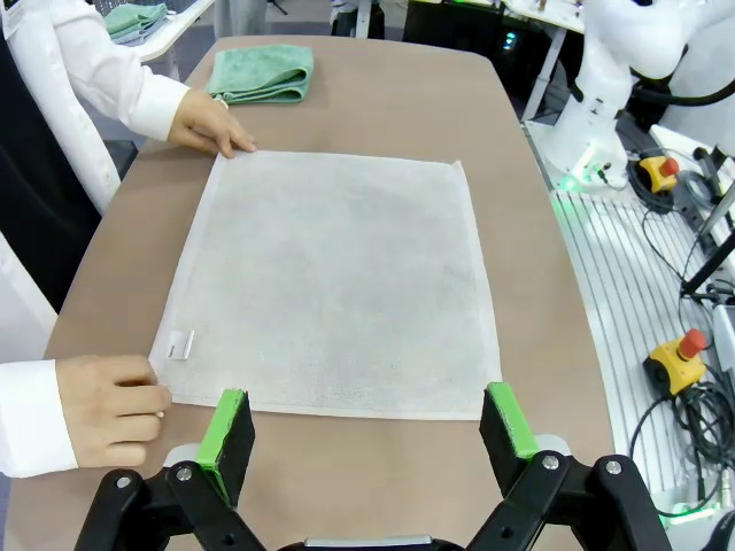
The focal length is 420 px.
In camera coordinates, the cream-white towel located at (327, 277) has a depth of forty-three centimetres.
The distance between the lens and the mint green towel located at (262, 71) is sixty-four centimetres.
The camera is separated from the spot at (203, 169) by fifty-two centimetres.
The range from the camera to the spot at (544, 230) is fifty-one centimetres.
The vector from the cream-white towel located at (327, 277) to the mint green towel located at (262, 71) has a length of forty-three centimetres.
The camera is separated from the spot at (639, 370) by fifty-six centimetres.
The depth of the spot at (683, 373) is forty-nine centimetres.
